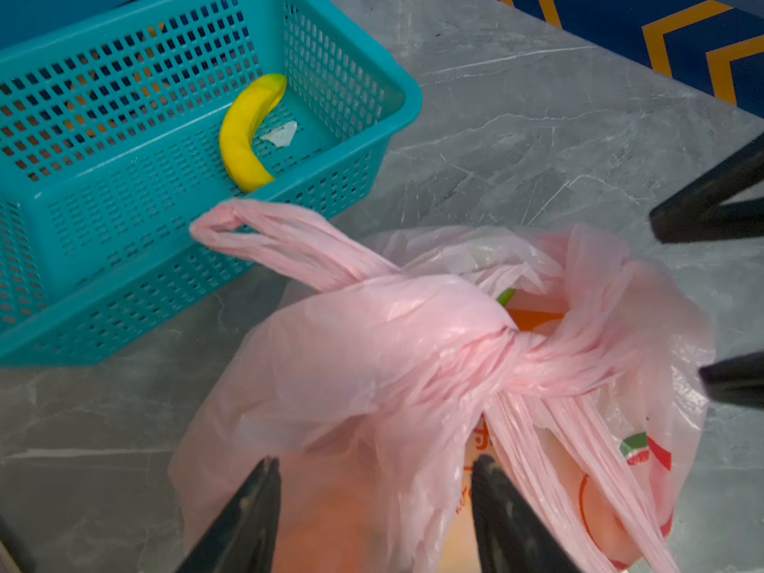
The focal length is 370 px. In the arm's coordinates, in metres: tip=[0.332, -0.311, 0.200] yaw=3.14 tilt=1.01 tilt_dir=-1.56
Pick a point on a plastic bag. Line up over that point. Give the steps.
Plastic bag: pixel (359, 386)
Going straight down, the gripper lands at: (375, 486)
Gap right in the picture ≈ -0.006 m
Gap up in the picture ≈ 0.029 m
Picture right, in the arm's axes = (cos(yaw), sin(yaw)) = (cos(3.14), sin(3.14)) = (-1.000, 0.002)
Picture up, in the arm's axes = (-sin(yaw), cos(yaw)) = (-0.002, -1.000)
Move = gap right × picture right + gap up × picture up = -0.006 × (-1.000, 0.002) + 0.029 × (-0.002, -1.000) = (0.006, -0.029) m
New position = tip + move = (0.332, -0.311) + (0.006, -0.029) = (0.338, -0.340) m
Length of the move = √(0.006² + (-0.029)²) = 0.030 m
Lined up before the move (within 0.02 m)? 0.030 ≥ 0.02, so no
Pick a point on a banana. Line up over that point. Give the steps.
Banana: pixel (256, 102)
Going straight down, the gripper lands at: (375, 486)
Gap right in the picture ≈ -0.123 m
Gap up in the picture ≈ 0.331 m
Picture right, in the arm's axes = (cos(yaw), sin(yaw)) = (cos(3.14), sin(3.14)) = (-1.000, 0.002)
Picture up, in the arm's axes = (-sin(yaw), cos(yaw)) = (-0.002, -1.000)
Move = gap right × picture right + gap up × picture up = -0.123 × (-1.000, 0.002) + 0.331 × (-0.002, -1.000) = (0.122, -0.331) m
New position = tip + move = (0.332, -0.311) + (0.122, -0.331) = (0.454, -0.642) m
Length of the move = √(0.122² + (-0.331)²) = 0.353 m
Lined up before the move (within 0.02 m)? 0.353 ≥ 0.02, so no
